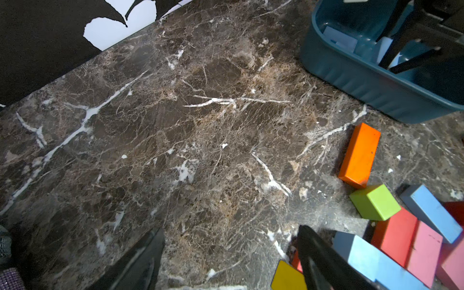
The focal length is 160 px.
Distance check: which is farther from the gripper's fingertips, the red block at (392, 239) or the blue block at (361, 255)? -> the red block
Is the yellow block at (289, 279) farther than 10 in from the gripper's fingertips by straight-line distance? -> nope
